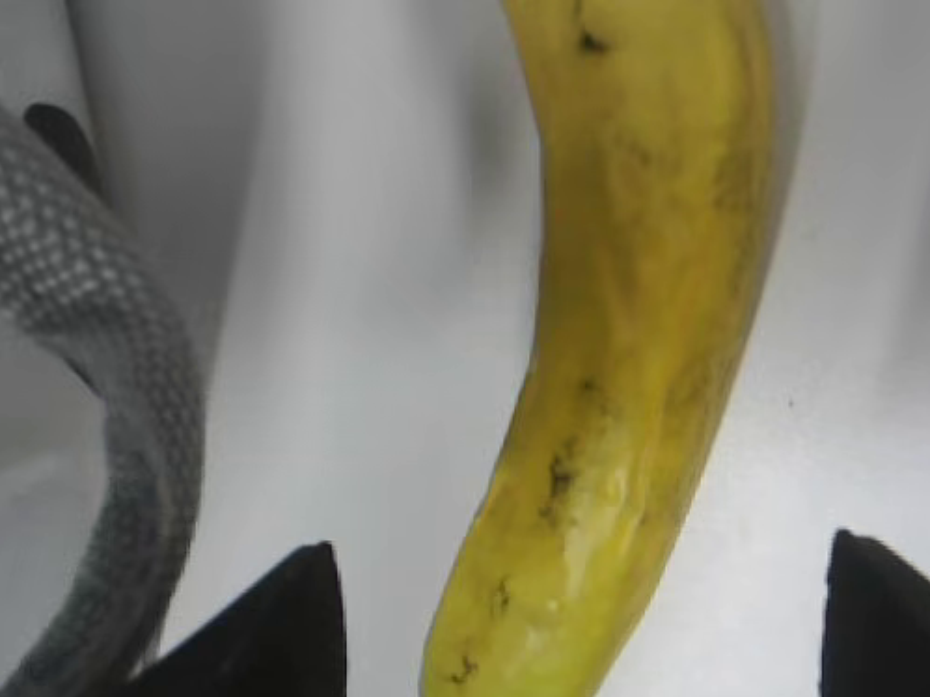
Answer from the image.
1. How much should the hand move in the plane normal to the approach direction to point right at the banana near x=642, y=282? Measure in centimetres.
Shift 1.1 centimetres right and 3.3 centimetres up.
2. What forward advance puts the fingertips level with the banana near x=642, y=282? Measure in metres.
0.039 metres along the approach axis.
